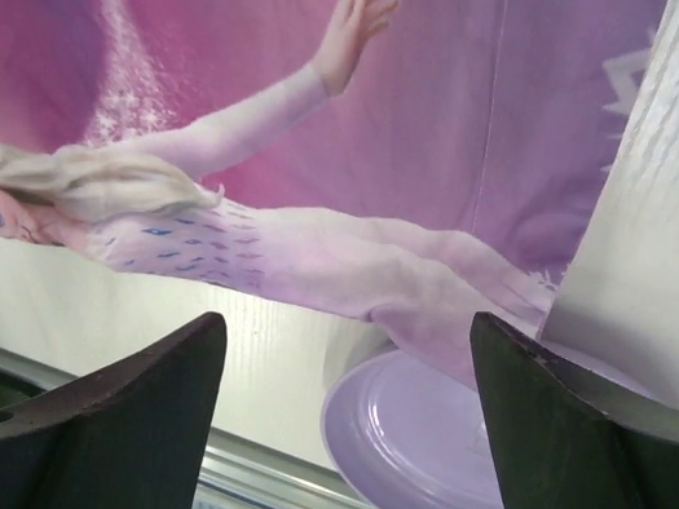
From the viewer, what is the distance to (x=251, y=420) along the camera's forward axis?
14.74 inches

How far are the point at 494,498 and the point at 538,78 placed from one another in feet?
0.921

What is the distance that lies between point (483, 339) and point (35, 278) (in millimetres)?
328

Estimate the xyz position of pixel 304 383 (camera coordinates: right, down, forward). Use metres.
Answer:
(-0.022, 0.082, 0.324)

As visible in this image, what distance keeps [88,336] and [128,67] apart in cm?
23.2

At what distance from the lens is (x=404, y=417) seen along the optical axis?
1.025ft

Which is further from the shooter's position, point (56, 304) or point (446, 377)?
point (56, 304)

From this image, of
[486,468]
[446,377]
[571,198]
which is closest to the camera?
[571,198]

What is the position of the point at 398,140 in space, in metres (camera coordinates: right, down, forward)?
(0.024, -0.045, 0.199)

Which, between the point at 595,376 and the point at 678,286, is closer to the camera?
the point at 595,376

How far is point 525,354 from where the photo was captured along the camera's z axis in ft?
0.344

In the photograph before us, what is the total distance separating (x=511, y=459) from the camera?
110 millimetres

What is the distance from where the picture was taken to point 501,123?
0.594ft

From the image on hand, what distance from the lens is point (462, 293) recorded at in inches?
9.25

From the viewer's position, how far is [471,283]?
23.0cm

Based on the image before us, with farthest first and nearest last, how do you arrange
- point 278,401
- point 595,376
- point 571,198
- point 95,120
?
point 278,401 → point 95,120 → point 571,198 → point 595,376

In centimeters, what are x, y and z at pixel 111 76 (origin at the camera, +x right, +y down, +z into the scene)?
(-9.9, -7.8, 22.3)

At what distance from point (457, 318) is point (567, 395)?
0.162 metres

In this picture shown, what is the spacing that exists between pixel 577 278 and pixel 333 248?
11.0cm

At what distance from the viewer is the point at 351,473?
1.060 feet

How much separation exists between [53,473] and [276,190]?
17.8 cm

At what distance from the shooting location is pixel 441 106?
0.606 feet

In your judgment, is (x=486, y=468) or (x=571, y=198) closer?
(x=571, y=198)
